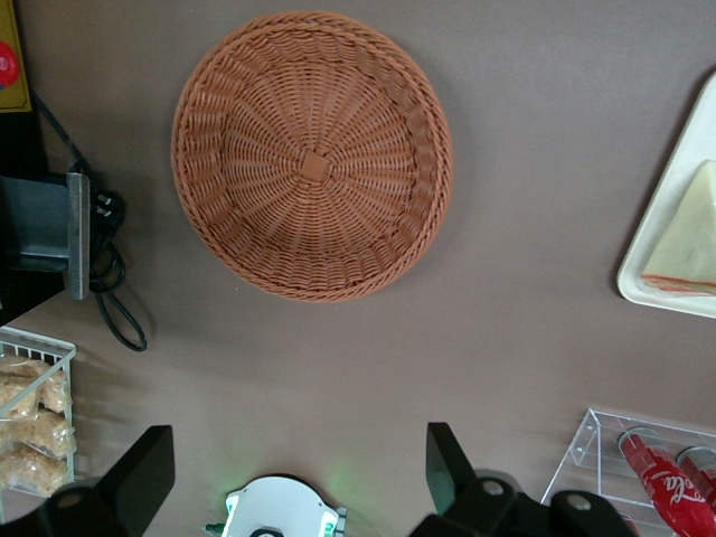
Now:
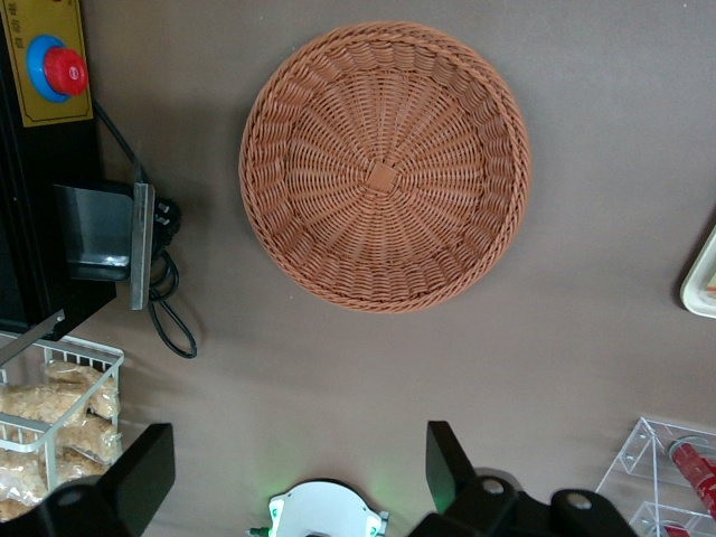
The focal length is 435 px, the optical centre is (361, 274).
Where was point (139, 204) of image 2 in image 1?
[73, 193]
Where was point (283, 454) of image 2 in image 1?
[238, 449]
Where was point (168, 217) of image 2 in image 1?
[109, 209]
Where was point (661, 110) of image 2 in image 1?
[584, 98]
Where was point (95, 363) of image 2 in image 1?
[46, 356]
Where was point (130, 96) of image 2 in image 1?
[69, 89]
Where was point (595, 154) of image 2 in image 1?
[524, 143]
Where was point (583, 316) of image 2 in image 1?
[524, 305]
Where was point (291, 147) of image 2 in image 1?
[226, 138]
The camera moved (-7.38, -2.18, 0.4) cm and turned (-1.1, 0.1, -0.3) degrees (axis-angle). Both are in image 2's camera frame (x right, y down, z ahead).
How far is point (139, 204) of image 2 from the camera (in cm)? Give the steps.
Match in image 1: (73, 193)
Lens distortion: small
Corrected for the turn = (73, 193) rotated by (1.1, -0.1, 0.3) degrees = (71, 183)
Shift in x = 71 - 139 = -68 px
Pixels from centre = 71 - 361 = -290 px
Depth = (focal length * move right - pixels from centre * move ahead) / shift = (435 * (-7.38) - (-290) * 0.4) / (-68) = (-3210.3 - (-116)) / (-68) = -3094.3 / (-68) = 45.5 cm
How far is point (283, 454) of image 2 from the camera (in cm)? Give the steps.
Match in image 1: (238, 449)
Lens distortion: small
Corrected for the turn = (238, 449) rotated by (1.1, -0.1, 0.3) degrees = (237, 439)
Shift in x = 237 - 283 = -46 px
Pixels from centre = 237 - 361 = -124 px
Depth = (focal length * move right - pixels from centre * move ahead) / shift = (435 * (-7.38) - (-124) * 0.4) / (-46) = (-3210.3 - (-49.6)) / (-46) = -3160.7 / (-46) = 68.7 cm
